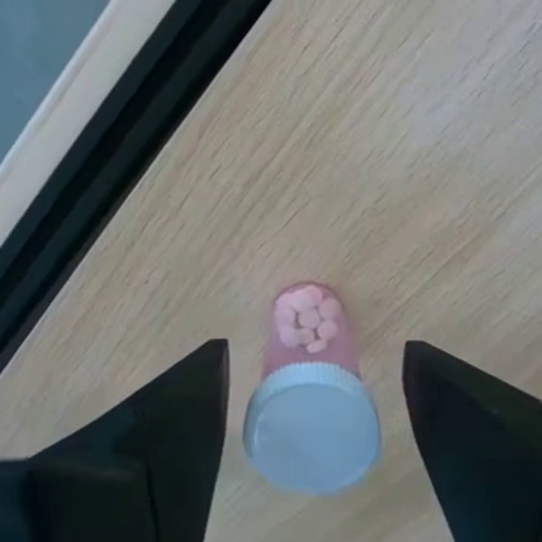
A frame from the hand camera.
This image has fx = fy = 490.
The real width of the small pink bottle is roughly 2.0 centimeters.
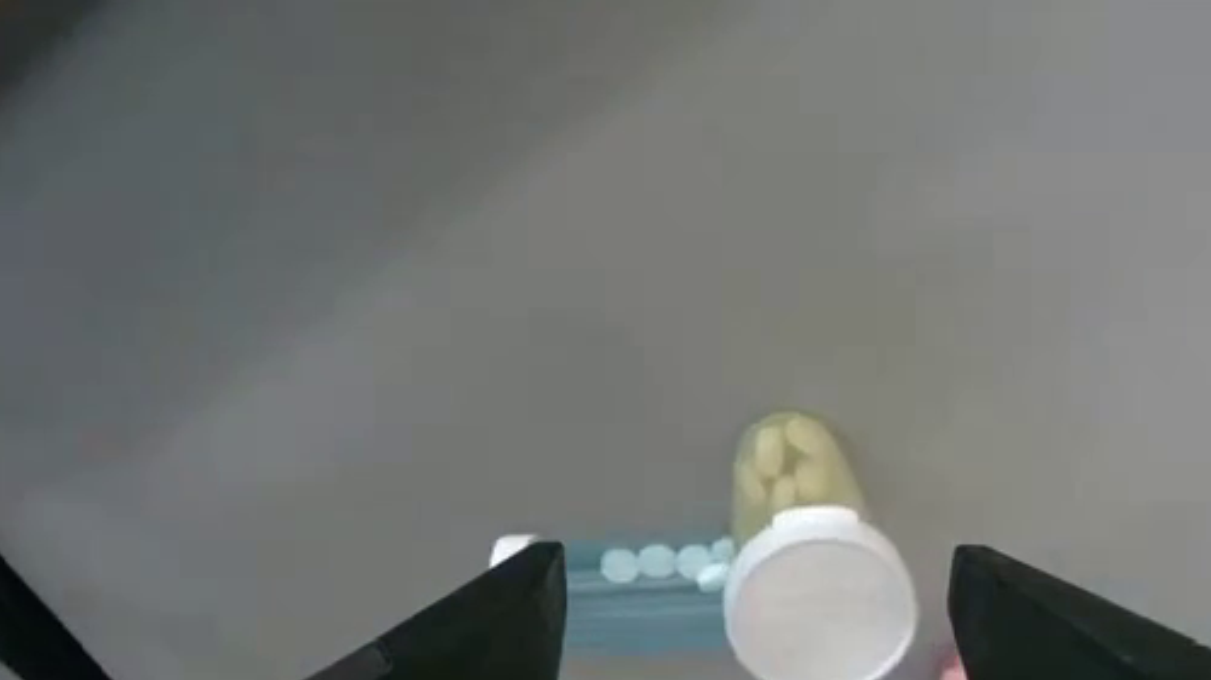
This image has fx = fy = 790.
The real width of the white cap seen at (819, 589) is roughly 2.8 centimeters.
